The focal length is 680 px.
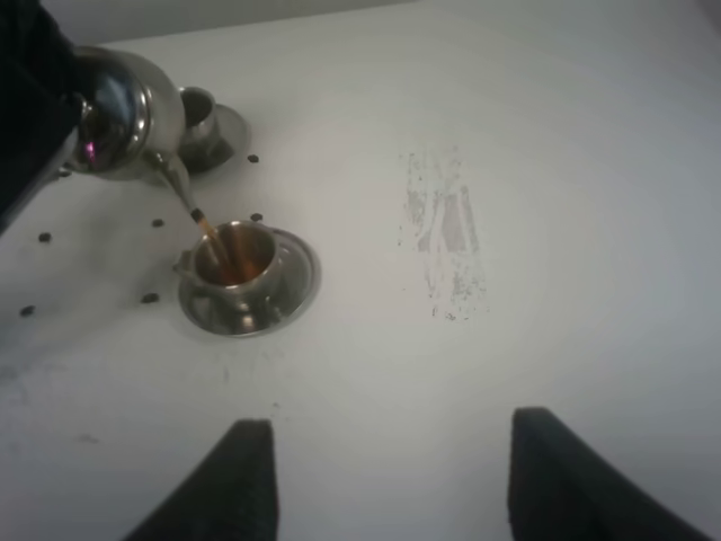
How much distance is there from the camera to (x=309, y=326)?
44.4 centimetres

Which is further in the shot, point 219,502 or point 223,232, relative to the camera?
point 223,232

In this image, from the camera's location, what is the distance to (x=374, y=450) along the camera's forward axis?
0.38 metres

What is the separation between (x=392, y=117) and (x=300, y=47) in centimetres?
14.7

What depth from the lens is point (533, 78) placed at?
580 mm

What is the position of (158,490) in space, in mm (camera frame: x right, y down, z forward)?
(-112, 121, 383)

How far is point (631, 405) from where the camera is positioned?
1.252 feet

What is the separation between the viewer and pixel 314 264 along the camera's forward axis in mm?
478

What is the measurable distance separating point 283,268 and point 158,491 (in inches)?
6.36

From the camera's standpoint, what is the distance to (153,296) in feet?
1.56

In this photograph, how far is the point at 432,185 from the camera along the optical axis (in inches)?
20.23

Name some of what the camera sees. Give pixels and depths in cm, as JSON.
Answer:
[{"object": "teacup", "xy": [231, 257], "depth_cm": 45.3}, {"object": "stainless steel teapot", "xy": [118, 114], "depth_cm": 35.7}]

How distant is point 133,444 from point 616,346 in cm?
29.2

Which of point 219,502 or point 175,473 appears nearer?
point 219,502

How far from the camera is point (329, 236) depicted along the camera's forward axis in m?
0.49

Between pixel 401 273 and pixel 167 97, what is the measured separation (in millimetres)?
187

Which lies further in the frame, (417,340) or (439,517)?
(417,340)

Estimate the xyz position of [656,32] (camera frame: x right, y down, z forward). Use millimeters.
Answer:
(260, -212, 598)
